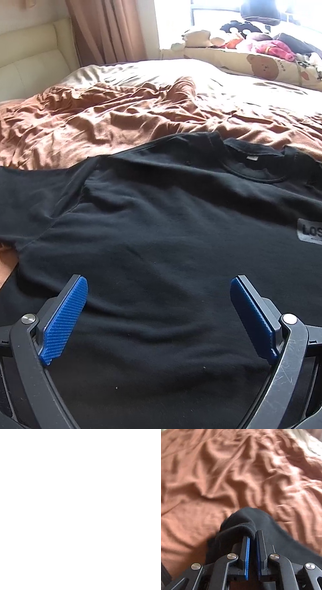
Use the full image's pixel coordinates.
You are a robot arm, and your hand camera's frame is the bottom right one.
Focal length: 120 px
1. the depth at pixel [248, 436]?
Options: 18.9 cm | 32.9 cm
32.9 cm
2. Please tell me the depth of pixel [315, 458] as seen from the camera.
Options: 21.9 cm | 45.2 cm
45.2 cm
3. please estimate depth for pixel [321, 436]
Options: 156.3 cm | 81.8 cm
81.8 cm
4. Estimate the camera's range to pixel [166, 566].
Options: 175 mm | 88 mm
175 mm
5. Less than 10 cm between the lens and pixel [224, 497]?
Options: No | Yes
No
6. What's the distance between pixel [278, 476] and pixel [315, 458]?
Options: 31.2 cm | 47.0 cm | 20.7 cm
31.2 cm
